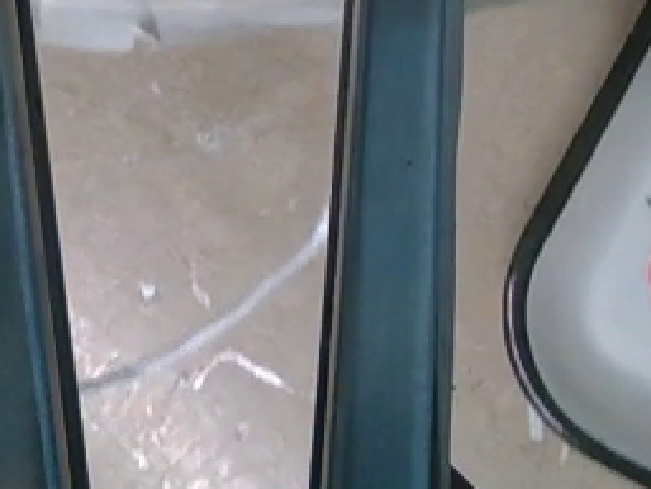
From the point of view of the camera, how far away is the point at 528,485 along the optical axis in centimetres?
29.3

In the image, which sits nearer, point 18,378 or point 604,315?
point 18,378

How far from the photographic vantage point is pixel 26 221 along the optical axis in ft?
0.26

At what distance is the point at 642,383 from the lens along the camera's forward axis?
0.926ft

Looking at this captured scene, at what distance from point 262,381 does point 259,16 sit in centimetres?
10.5

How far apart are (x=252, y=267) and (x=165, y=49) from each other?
6.7cm

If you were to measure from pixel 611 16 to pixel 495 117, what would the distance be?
0.04 meters

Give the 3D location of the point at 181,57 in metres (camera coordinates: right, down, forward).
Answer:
(-0.041, -0.054, 0.279)

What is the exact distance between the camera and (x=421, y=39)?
0.09m

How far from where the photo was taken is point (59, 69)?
11.05 inches

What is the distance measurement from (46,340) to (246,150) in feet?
0.68

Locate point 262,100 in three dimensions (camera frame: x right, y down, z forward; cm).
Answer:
(-1.8, -4.1, 28.0)

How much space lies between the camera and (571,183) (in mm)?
269

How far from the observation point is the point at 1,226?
0.256 feet

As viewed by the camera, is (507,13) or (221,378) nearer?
(507,13)

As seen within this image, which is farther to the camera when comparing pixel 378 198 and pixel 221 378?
pixel 221 378

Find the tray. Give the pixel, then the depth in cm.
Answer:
(619, 328), 28.0 cm

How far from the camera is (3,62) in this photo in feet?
0.26
